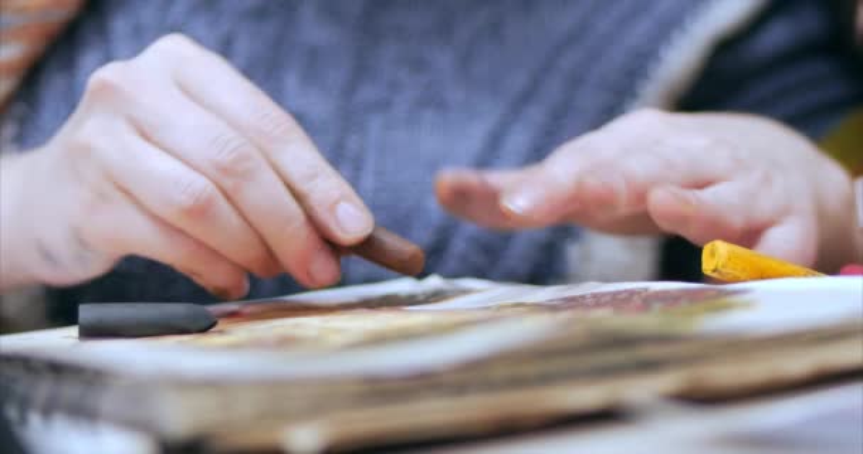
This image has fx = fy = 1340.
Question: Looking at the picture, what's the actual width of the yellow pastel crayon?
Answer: 1.2 cm.

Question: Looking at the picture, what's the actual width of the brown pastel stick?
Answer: 1.4 cm.

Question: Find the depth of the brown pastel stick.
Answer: 54.2 cm.

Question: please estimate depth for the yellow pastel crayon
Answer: 48.7 cm.

